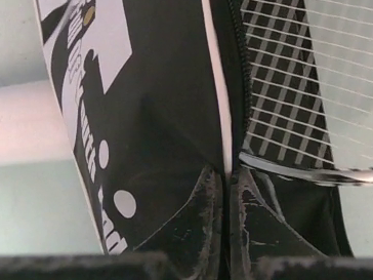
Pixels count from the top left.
So how far away from us is point <9, 79> in this picture? Use cm. Answer in JSON.
=> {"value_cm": 43.7}
Is point <266, 183> nearer to the camera than point <7, 126>, or the other way round? Answer in JSON.
=> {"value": "point <266, 183>"}
Estimate depth: point <181, 228>. Use cm. Answer in JSON.
=> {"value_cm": 9.3}
Along the viewing direction, how far away is point <359, 218>? Use cm. Answer in JSON.
=> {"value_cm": 29.6}
